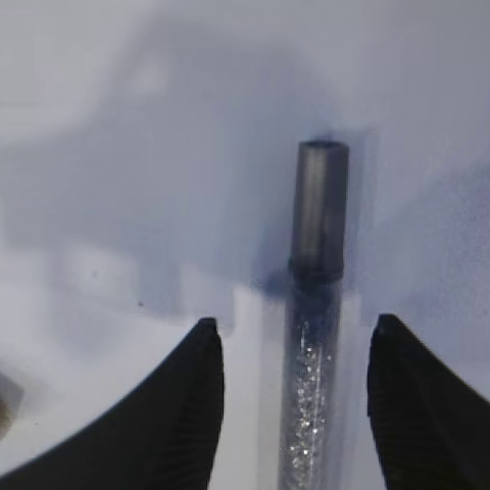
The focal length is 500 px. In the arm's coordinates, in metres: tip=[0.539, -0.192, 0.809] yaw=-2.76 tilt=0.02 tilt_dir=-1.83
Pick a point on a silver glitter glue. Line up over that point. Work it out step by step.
Silver glitter glue: at (314, 306)
Spot straight below the gripper: (292, 322)
Error right in the image ≈ 0.006 m
Error up in the image ≈ 0.004 m
Image right, in the arm's axes = (cos(yaw), sin(yaw)) = (cos(-2.76), sin(-2.76)) = (-0.928, -0.372)
Image up, in the arm's axes = (-sin(yaw), cos(yaw)) = (0.372, -0.928)
Move = error right * image right + error up * image up = 0.006 * (-0.928, -0.372) + 0.004 * (0.372, -0.928) = (-0.004, -0.006) m
Goal = tip + move = (0.539, -0.192) + (-0.004, -0.006) = (0.535, -0.198) m
Distance to move = sqrt((-0.004)^2 + (-0.006)^2) = 0.007 m
Already lined up (within 0.02 m)? 0.007 < 0.02, so yes
